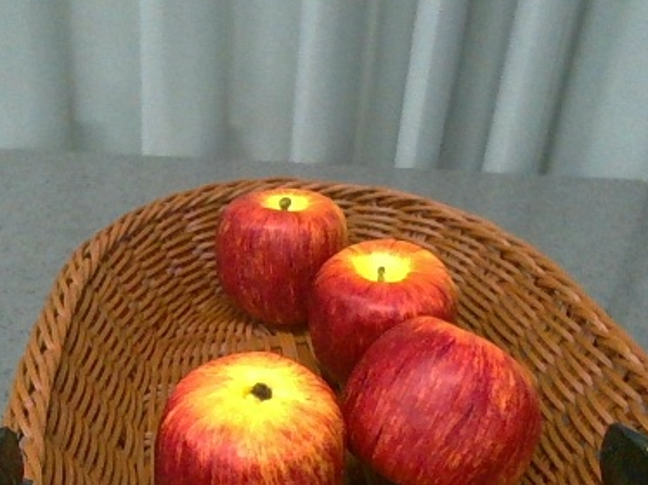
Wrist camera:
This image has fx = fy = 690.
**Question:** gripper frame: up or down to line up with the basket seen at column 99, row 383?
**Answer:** down

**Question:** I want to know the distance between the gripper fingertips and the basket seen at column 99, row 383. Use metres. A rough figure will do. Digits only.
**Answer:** 0.21

